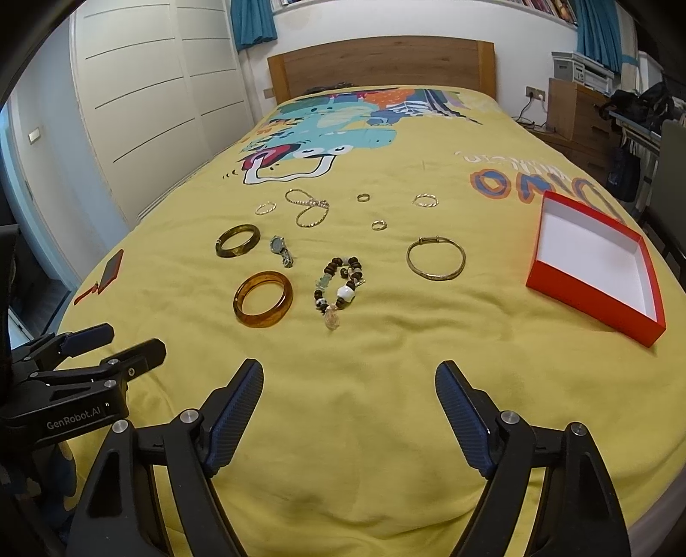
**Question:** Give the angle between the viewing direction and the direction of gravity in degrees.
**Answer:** 46

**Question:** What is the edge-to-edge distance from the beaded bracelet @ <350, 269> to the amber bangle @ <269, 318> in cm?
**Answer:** 2.6

